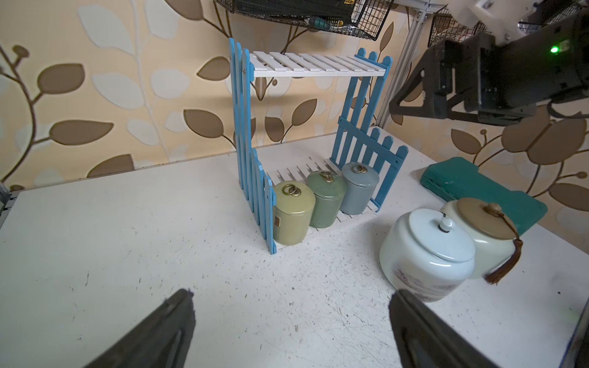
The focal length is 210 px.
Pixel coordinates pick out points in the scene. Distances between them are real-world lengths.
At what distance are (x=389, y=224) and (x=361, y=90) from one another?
303 mm

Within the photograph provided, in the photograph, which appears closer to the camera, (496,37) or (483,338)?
(496,37)

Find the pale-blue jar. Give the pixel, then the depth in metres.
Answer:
(427, 252), 0.307 metres

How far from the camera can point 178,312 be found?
0.274 ft

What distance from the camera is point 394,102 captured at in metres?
0.27

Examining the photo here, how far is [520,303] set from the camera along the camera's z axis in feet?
1.25

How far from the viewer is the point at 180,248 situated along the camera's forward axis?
37.6 centimetres

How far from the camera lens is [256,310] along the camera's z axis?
31.6 centimetres

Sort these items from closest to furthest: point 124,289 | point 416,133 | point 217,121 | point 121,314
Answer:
point 121,314 → point 124,289 → point 217,121 → point 416,133

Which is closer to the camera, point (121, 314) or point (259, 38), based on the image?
point (121, 314)

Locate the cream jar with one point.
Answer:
[483, 223]

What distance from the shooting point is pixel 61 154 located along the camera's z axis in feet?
1.48

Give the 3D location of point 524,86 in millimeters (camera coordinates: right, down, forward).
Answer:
(205, -81, 183)

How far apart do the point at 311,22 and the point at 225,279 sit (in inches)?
19.02

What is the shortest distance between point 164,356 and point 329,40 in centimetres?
76.5

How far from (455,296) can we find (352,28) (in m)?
0.56

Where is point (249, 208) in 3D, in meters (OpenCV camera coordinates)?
(-0.102, 0.054, 0.466)

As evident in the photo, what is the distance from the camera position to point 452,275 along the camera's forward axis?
29.6cm

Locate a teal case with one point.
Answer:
(477,187)

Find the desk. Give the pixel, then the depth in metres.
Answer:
(128, 238), 0.376 metres

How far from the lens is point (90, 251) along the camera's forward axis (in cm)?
35.1
